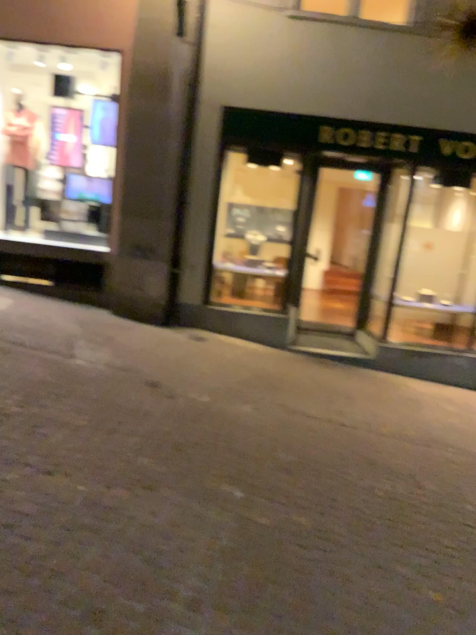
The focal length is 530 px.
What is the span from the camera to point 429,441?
4.64 meters

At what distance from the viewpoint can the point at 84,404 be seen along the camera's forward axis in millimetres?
3723

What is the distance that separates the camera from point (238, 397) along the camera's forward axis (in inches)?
189

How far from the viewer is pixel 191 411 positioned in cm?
412

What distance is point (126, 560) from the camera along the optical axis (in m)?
2.12

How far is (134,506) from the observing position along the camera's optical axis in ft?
8.32

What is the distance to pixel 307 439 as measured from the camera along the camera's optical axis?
4.07m

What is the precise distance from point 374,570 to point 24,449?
188 centimetres

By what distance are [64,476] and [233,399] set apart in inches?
86.3

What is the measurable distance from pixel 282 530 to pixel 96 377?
2.28 m

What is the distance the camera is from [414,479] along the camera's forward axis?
12.4 ft

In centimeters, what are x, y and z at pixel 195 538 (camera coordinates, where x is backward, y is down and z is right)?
(-240, 102, -19)

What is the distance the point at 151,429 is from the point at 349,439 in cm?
166

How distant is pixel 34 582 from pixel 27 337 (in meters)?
3.36

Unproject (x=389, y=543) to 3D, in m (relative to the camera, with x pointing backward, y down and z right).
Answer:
(-2.81, 1.23, 0.80)

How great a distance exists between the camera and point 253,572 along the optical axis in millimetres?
2250

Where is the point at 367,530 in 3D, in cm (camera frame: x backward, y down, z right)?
(-288, 119, 70)
